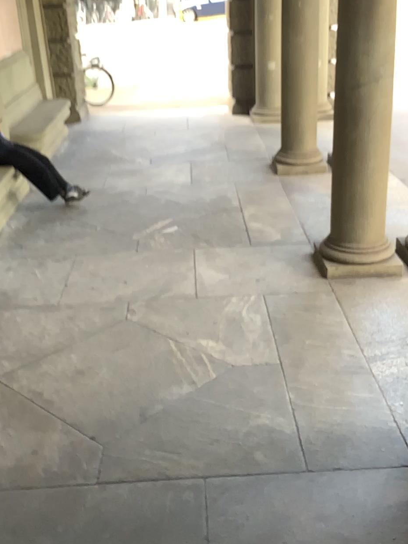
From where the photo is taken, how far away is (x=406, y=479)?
3.20 metres

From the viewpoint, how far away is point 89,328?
15.4ft

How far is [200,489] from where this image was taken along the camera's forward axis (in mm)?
3221

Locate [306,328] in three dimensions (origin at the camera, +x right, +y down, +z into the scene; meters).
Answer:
(0.67, 0.36, 4.57)

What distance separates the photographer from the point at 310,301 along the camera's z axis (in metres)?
4.90

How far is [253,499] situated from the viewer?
3.14 m

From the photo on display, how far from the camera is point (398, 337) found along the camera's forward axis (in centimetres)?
440

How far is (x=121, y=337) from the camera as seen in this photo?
15.0 ft

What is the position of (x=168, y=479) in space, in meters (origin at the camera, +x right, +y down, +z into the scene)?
(-0.17, 0.97, 3.30)

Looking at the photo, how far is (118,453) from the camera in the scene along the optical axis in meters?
3.49

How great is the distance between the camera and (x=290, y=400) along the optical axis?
384 cm
